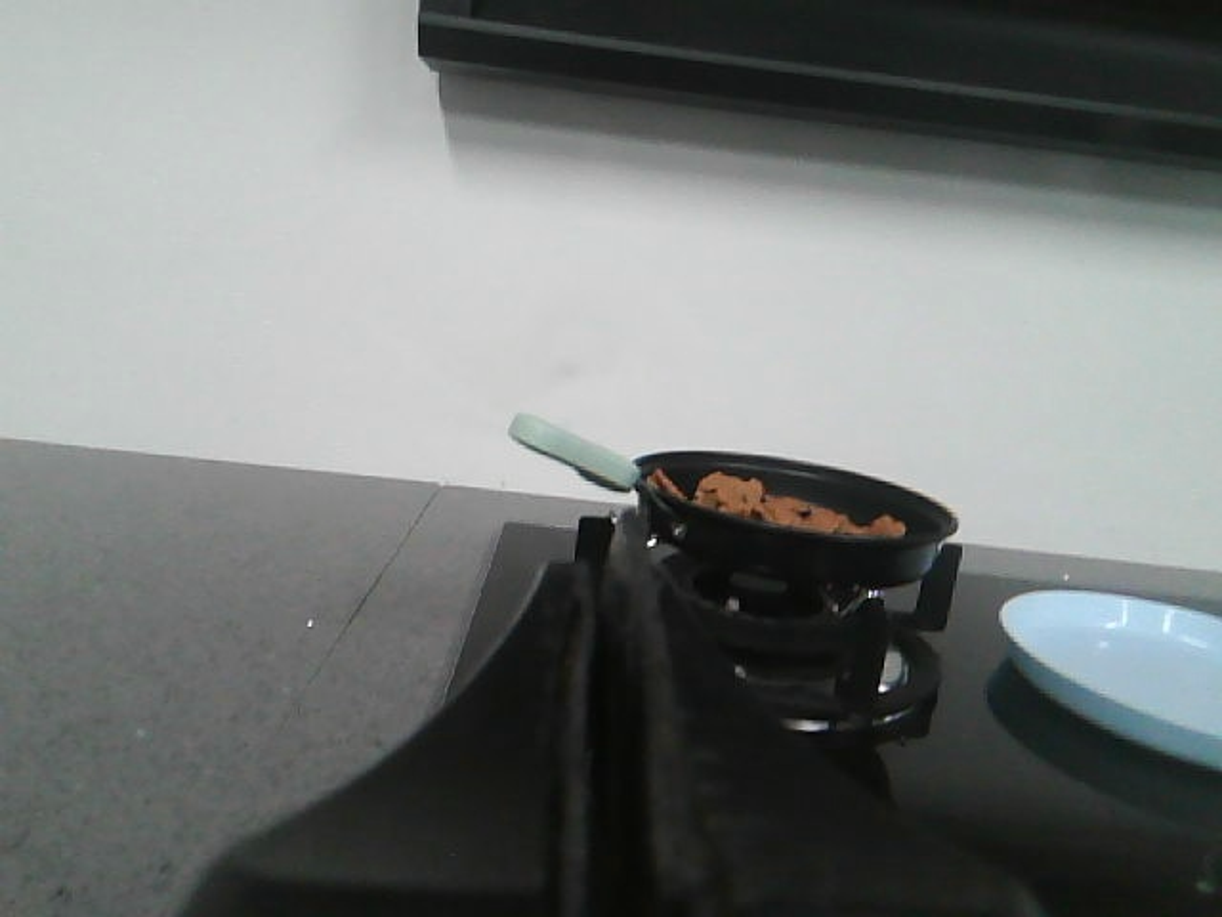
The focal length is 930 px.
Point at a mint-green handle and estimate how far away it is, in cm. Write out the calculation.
Position in the image: (604, 467)
Opposite edges: (512, 420), (635, 482)
Size in the image = sqrt((635 - 512)^2 + (482 - 420)^2) = 138 px
Real size ≈ 6.3 cm
Distance from the camera = focal length * real size / size in the image = 930 * 6.3 / 138 = 42.5 cm
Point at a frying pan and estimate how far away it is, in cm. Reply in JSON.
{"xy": [808, 558], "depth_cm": 40.4}
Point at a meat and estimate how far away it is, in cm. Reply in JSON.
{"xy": [732, 495], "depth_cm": 50.7}
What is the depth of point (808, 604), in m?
0.463
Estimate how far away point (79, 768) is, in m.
0.335
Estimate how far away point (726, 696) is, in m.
0.087
